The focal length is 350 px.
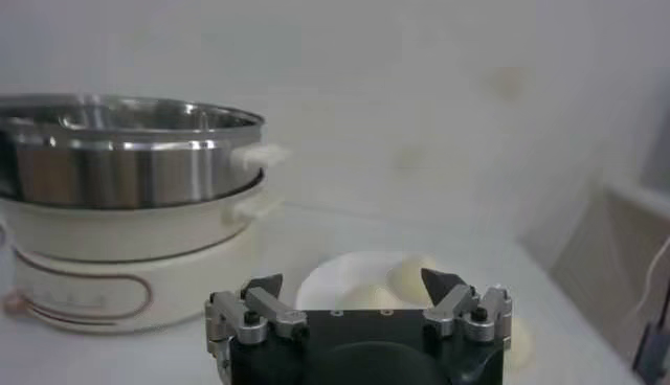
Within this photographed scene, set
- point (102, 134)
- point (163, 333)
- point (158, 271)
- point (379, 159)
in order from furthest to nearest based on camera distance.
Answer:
point (379, 159) → point (163, 333) → point (158, 271) → point (102, 134)

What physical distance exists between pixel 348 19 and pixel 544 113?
400 mm

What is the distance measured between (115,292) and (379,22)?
58.2 centimetres

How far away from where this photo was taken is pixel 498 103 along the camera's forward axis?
24.81 inches

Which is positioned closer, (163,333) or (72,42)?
(163,333)

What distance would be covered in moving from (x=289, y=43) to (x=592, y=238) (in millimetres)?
711

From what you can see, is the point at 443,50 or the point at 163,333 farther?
the point at 443,50

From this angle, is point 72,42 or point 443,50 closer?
point 443,50

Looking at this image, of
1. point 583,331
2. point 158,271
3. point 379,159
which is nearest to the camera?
point 158,271

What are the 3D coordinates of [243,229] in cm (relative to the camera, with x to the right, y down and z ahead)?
(-10.8, 3.5, 39.5)

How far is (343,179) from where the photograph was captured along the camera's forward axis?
0.71 meters

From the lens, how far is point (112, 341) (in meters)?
0.34

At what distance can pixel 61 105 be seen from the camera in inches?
17.08

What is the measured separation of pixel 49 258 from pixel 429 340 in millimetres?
334

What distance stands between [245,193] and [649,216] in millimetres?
756

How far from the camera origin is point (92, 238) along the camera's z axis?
0.29m

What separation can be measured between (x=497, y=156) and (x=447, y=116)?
12.4 centimetres

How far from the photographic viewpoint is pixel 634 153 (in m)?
0.63

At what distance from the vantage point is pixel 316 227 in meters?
0.71

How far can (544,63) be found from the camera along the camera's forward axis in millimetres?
602

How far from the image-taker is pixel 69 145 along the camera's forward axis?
0.26 meters

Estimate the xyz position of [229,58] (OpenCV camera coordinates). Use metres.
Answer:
(-0.218, -0.284, 0.692)

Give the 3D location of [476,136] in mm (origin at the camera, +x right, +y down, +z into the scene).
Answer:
(264, -118, 653)
